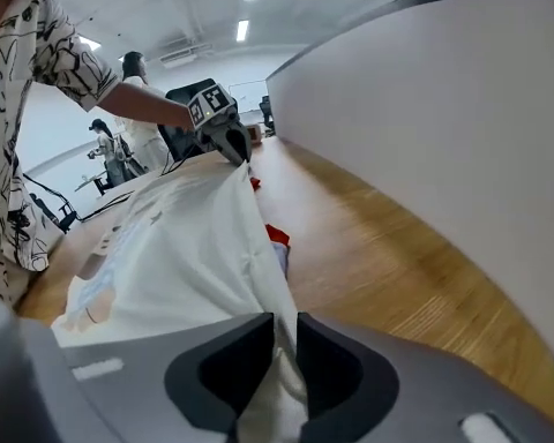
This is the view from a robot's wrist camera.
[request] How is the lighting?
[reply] Bright, from ceiling lights.
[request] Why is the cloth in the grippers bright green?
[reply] It isn't green; it's mostly white.
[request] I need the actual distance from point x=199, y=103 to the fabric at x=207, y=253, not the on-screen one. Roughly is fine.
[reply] 14 in
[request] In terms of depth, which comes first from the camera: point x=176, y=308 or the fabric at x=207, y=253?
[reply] point x=176, y=308
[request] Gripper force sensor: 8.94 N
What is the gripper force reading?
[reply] The gripper force reading is 8.94 N.
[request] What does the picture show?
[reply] Two grippers hold a white piece of cloth over a wooden tabletop, with people standing in the background of a bright room.
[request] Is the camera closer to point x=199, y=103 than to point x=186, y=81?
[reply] yes
